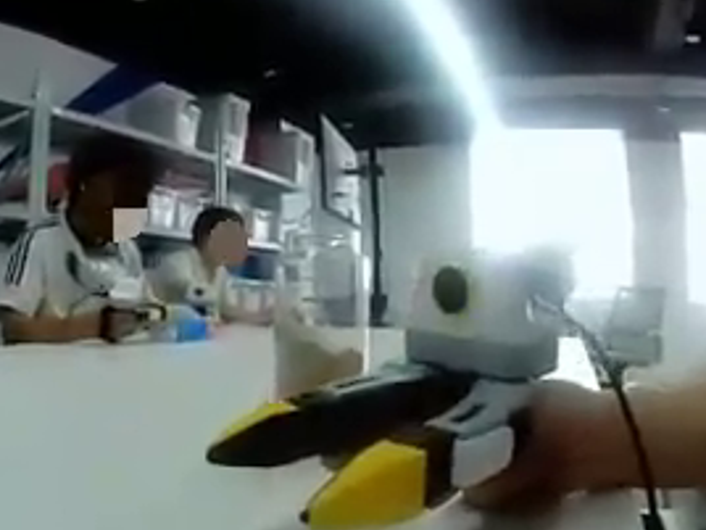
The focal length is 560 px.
Taking 40 ft as the threshold, is point x=680, y=296 beyond it from the camera? (yes/no)
No

So how far away from us is point x=464, y=135 in this picture? Reply in plain English.
The camera is separated from point x=464, y=135 by 18.4 ft.

I'm trying to tell which is farther from the camera, point x=623, y=88 or point x=251, y=436. Reply in plain English.
Of point x=623, y=88 and point x=251, y=436, the one farther from the camera is point x=623, y=88.

